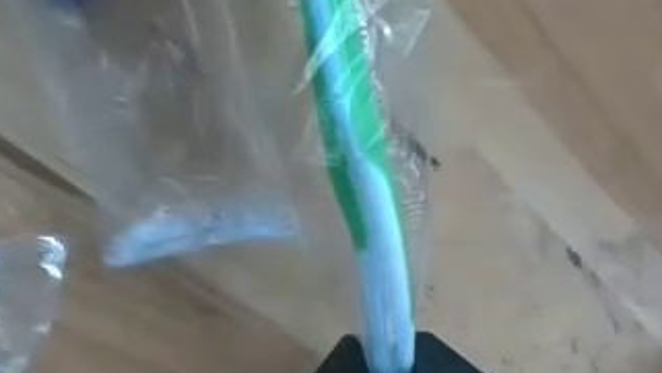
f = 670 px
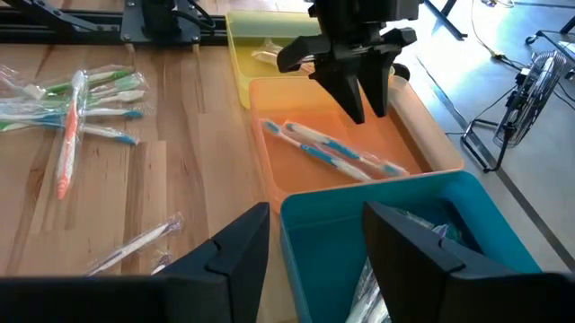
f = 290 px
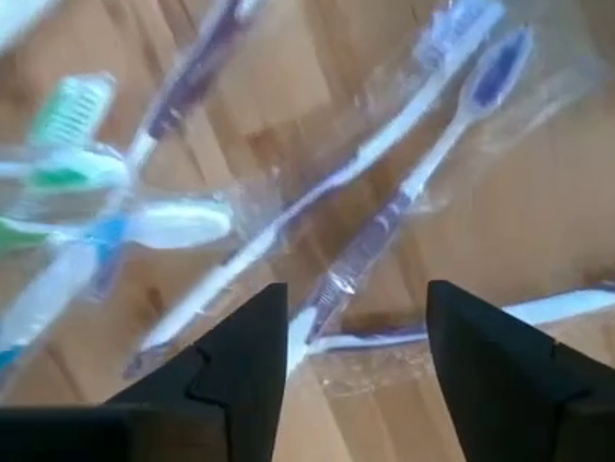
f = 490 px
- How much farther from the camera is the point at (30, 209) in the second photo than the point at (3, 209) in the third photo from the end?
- 0.209 meters
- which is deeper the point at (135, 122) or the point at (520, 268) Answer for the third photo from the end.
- The point at (520, 268)
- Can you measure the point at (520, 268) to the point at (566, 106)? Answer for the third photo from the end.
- Around 0.030 meters
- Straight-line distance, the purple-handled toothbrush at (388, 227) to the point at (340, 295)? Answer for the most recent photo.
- Around 0.029 meters
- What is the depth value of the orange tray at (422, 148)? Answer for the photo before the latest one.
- Around 0.438 meters
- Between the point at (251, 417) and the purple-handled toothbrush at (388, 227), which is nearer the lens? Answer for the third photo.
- The point at (251, 417)
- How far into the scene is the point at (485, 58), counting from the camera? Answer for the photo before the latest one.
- Around 2.465 meters
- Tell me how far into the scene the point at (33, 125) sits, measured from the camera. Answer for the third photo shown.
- Around 0.171 meters
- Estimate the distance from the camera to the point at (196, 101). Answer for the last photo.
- Around 0.164 meters
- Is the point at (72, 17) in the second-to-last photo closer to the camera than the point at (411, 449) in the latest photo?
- No
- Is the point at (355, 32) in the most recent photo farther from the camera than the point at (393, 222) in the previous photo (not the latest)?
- Yes
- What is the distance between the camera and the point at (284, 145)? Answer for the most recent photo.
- Around 0.164 meters
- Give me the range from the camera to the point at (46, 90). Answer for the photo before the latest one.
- Around 0.377 meters
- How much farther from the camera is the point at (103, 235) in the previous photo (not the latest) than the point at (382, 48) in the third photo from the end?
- 0.205 meters
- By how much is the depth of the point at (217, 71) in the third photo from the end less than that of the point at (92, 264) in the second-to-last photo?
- 0.188 meters
